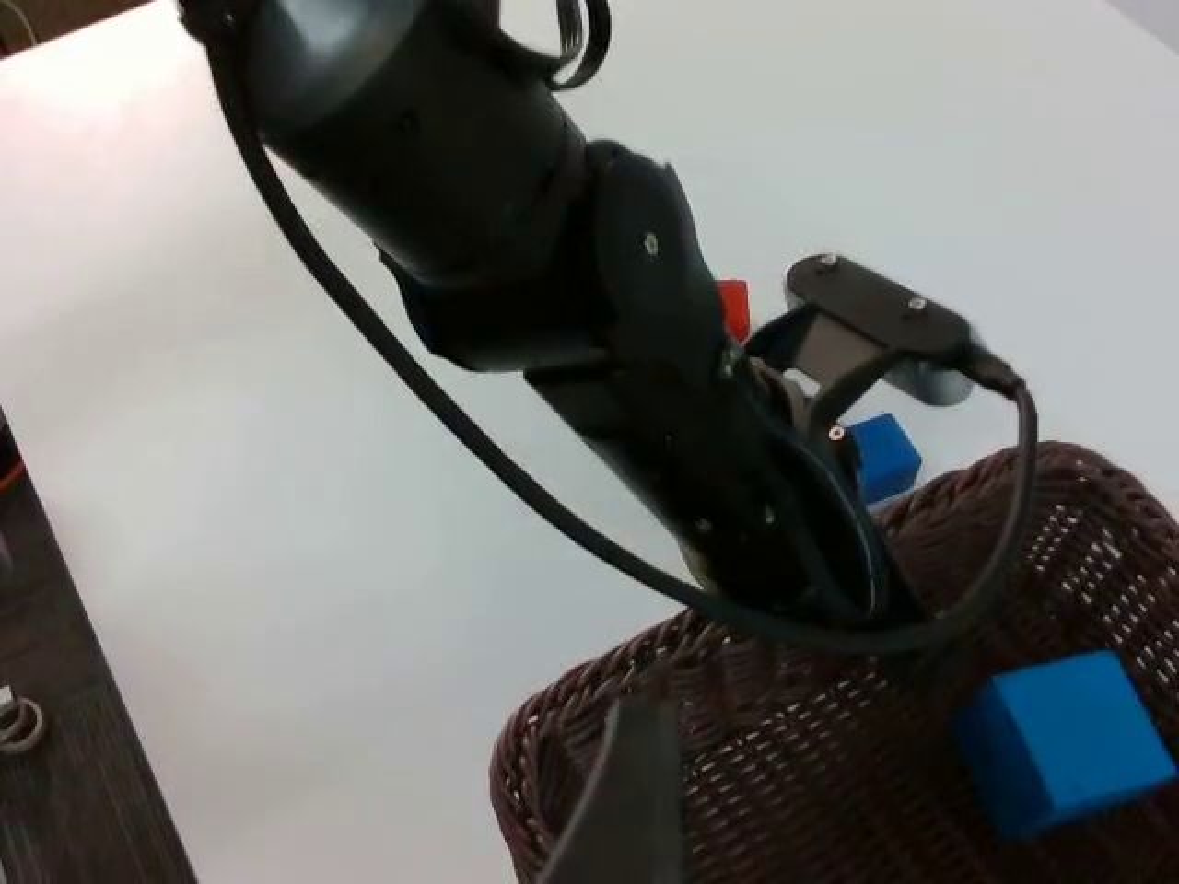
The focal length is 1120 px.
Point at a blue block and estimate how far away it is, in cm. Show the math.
Location: (1067, 737)
Opposite edges: (972, 773), (1144, 707)
Size in pixels = √((1144 - 972)² + (773 - 707)²) = 184 px
Physical size ≈ 7.2 cm
Depth = focal length × physical size / size in pixels = 1120 × 7.2 / 184 = 43.8 cm
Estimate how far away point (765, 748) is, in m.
0.47
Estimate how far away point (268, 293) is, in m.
0.62
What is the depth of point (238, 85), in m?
0.24
